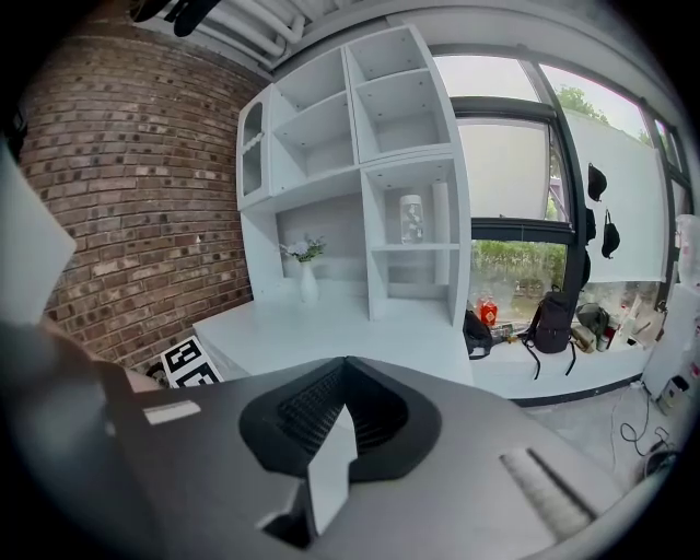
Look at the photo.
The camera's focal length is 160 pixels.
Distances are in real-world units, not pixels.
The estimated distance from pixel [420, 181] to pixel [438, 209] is 0.179 m.
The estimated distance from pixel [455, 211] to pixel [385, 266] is 0.335 m.
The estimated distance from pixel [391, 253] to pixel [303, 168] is 0.646 m.
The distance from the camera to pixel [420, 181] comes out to 0.525 m.
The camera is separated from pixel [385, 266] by 0.669 m.
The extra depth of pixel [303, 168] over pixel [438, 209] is 0.140 m.
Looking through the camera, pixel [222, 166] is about 0.719 m away.
